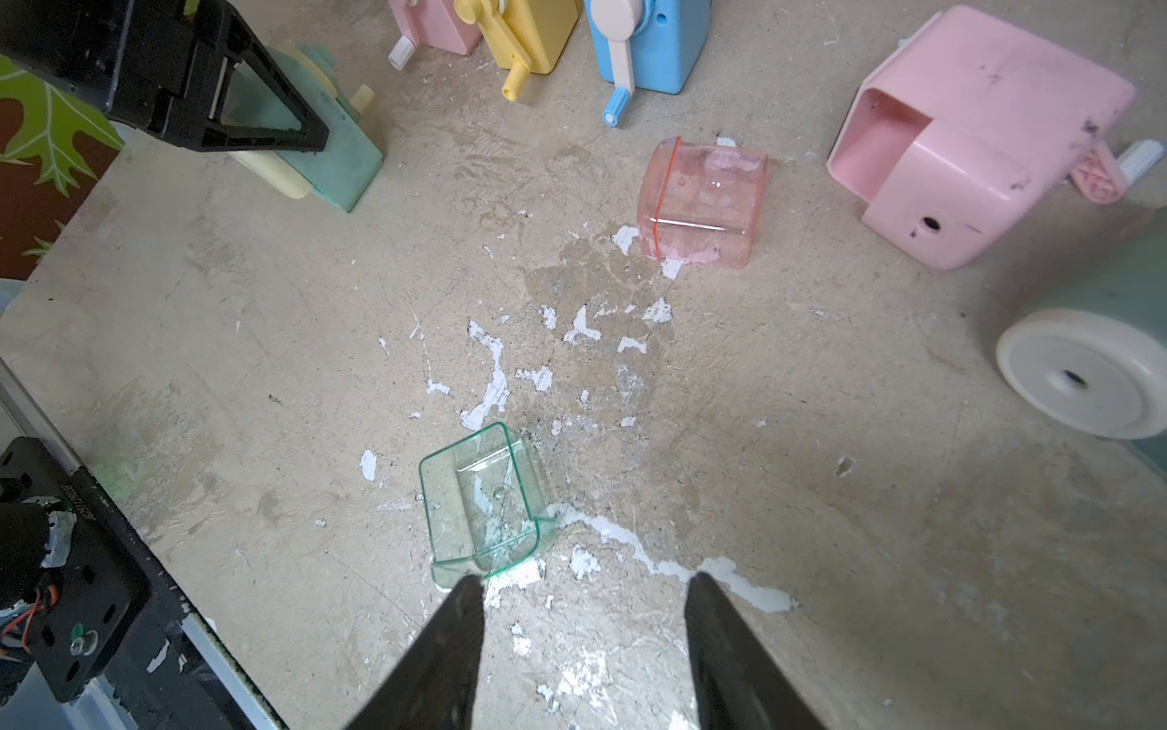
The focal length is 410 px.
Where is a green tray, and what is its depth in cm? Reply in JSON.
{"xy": [483, 498], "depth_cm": 22.5}
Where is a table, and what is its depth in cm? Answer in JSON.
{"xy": [822, 505], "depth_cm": 18.4}
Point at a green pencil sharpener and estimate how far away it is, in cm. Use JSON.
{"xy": [341, 171], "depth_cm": 28.5}
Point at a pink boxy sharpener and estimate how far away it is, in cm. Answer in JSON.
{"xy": [984, 139], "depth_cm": 15.3}
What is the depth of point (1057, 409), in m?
0.159
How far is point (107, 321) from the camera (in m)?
0.349
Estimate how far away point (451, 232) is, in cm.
27.8
